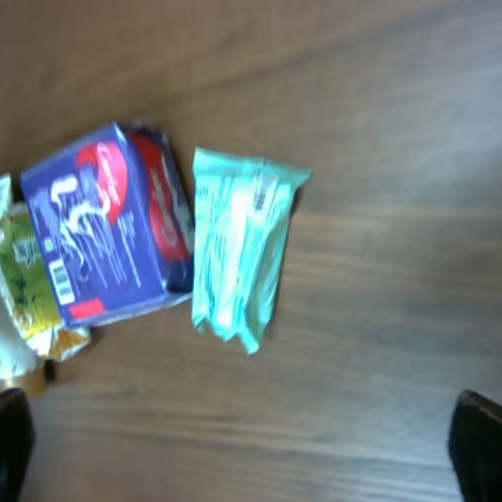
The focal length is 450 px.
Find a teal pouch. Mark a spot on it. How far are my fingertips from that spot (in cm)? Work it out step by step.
Where the fingertips would meet: pixel (237, 415), depth ≈ 9.5 cm
Teal pouch: pixel (247, 186), depth ≈ 30.0 cm
Forward = object depth − fingertip depth = 30.0 − 9.5 = 20.5 cm
Right of the fingertips ≈ 0.6 cm
Down from the fingertips ≈ -7.6 cm
Total distance = √(forward² + right² + down²) = √(20.5² + 0.6² + (-7.6)²) = 21.9 cm
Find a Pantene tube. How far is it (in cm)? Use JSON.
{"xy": [11, 360], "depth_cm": 41.9}
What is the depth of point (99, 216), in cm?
31.8
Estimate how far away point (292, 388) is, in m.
0.33
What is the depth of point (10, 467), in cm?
8.7
